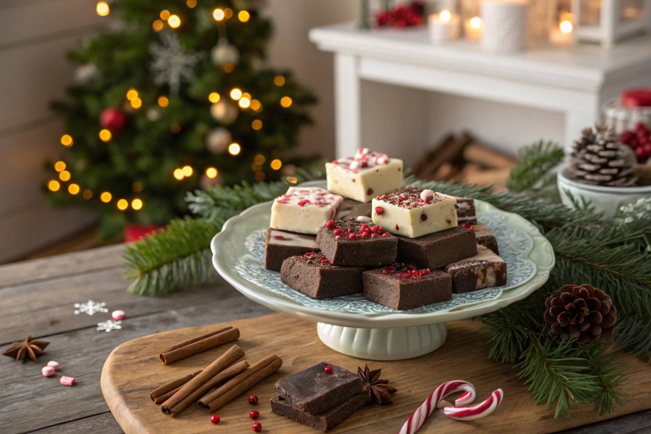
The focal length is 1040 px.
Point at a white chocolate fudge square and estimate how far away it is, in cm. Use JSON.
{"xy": [415, 212], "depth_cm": 82.9}
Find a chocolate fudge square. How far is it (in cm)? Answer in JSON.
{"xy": [406, 286], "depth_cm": 78.0}
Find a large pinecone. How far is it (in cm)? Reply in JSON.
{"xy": [580, 314], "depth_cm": 80.1}
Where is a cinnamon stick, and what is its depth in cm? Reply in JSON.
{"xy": [240, 383], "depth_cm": 80.7}
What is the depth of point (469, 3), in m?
1.66
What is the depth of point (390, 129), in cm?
190.6
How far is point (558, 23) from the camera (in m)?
1.58
